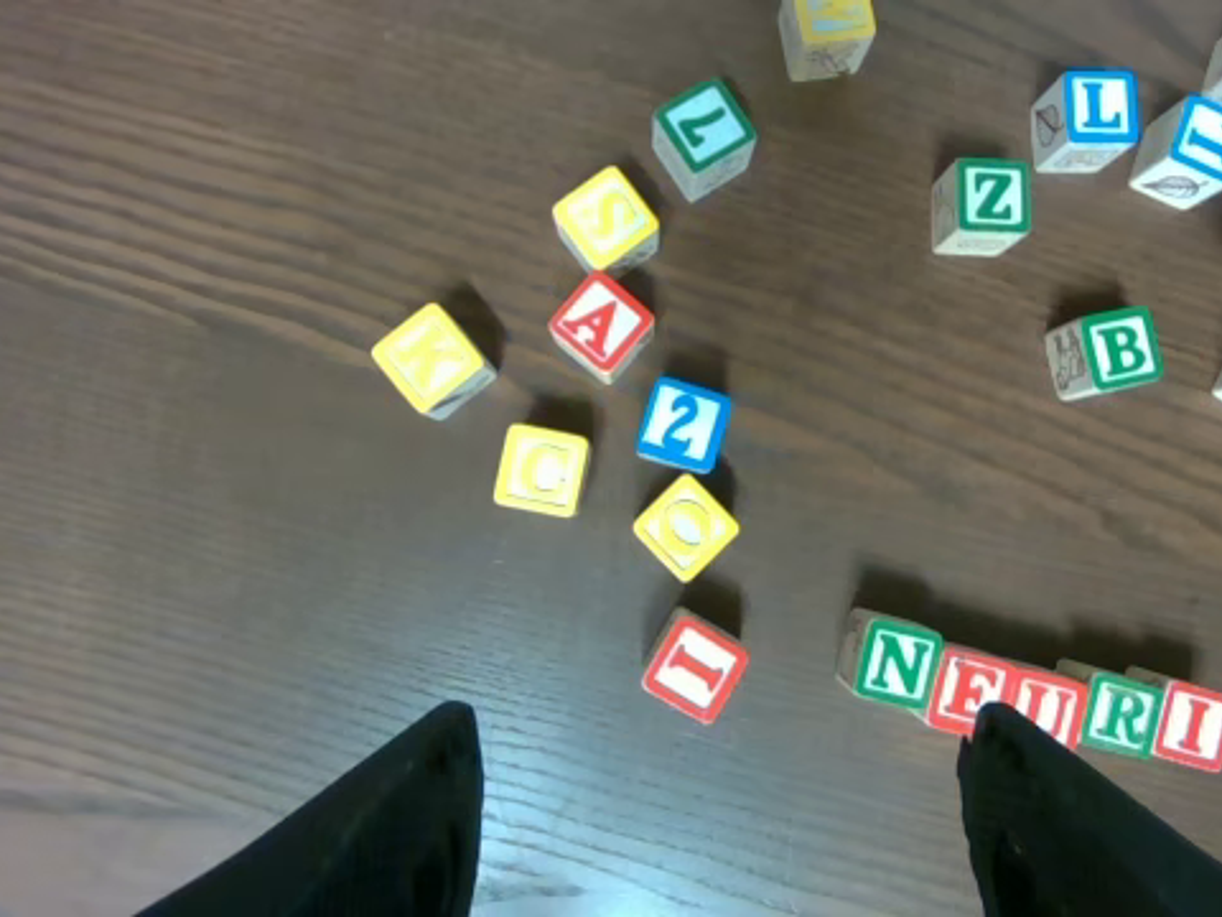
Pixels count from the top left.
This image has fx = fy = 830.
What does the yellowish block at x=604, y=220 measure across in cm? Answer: Roughly 3.4 centimeters
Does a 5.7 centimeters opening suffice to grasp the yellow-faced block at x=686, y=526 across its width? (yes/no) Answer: Yes
